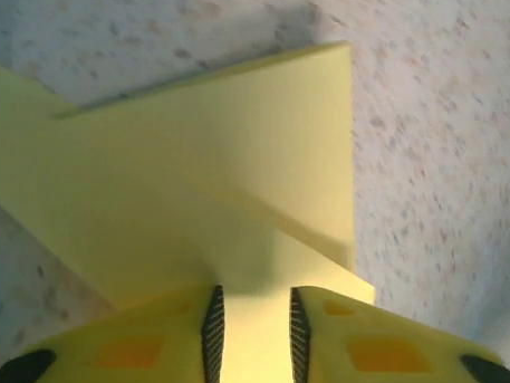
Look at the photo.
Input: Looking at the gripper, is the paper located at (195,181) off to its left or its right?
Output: left
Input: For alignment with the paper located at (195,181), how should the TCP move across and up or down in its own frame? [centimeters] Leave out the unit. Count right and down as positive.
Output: [-1.3, -2.6]
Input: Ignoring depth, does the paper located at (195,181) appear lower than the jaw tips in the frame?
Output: no
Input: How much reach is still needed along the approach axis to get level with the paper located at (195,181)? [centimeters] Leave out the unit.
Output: 0.8
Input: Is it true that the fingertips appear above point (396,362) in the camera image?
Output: yes
